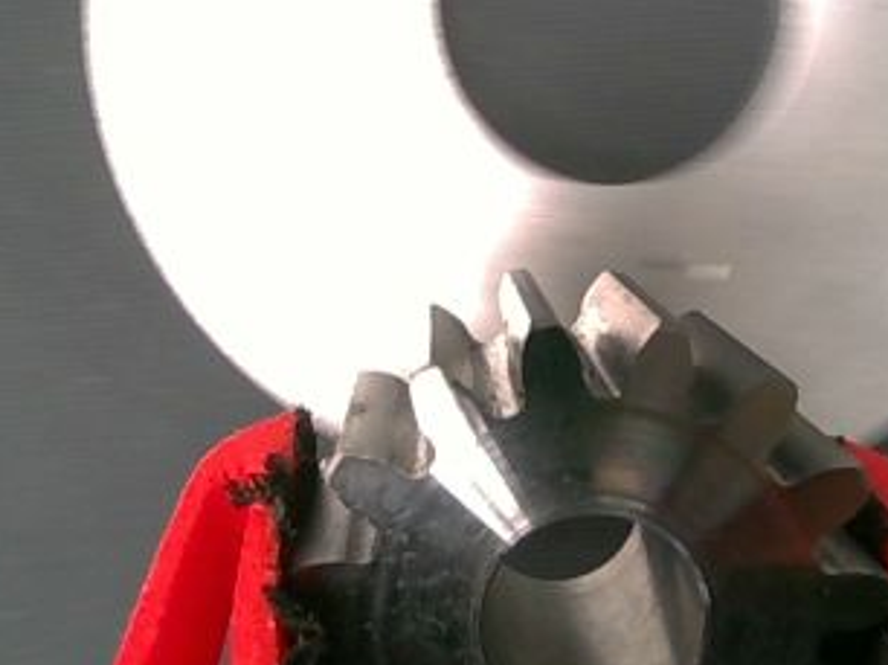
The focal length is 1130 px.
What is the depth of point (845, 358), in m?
0.147
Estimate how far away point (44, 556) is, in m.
0.153
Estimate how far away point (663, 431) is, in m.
0.076
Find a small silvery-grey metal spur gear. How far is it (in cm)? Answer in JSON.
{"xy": [500, 556], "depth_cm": 7.4}
